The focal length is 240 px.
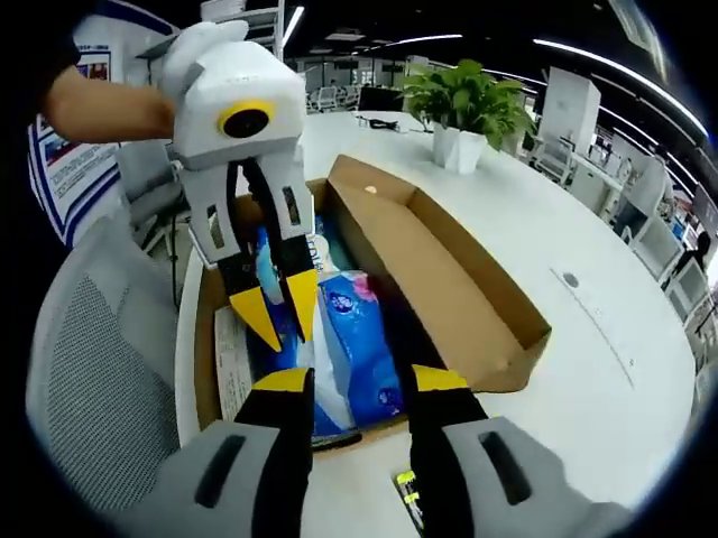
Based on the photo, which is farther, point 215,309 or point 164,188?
point 164,188

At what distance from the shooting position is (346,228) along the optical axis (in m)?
0.26

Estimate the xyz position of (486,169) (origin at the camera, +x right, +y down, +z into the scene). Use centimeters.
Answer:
(40.8, -31.0, 64.3)

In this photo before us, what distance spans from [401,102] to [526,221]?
254.1 cm

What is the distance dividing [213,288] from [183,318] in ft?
0.37

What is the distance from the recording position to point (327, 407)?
12.9 cm

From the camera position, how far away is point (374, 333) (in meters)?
0.17

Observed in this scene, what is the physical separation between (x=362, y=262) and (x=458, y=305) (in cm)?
9.9

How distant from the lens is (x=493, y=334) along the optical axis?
0.621 feet

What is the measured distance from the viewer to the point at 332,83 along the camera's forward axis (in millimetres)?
4981

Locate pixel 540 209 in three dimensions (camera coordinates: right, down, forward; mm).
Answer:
(478, -150, 482)

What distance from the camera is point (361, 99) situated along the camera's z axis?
7.891 ft

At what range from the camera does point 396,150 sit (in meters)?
0.70

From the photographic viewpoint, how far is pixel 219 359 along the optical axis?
0.476 ft

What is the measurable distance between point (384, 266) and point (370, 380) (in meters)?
0.09

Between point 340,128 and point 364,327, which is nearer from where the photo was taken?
point 364,327

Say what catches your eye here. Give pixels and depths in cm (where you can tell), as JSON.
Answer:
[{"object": "white worktop", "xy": [627, 370]}, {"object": "blue soft pack", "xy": [352, 359], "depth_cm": 14.7}, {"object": "shoe box", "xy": [470, 304], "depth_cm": 21.5}]

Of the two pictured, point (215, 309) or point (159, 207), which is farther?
point (159, 207)
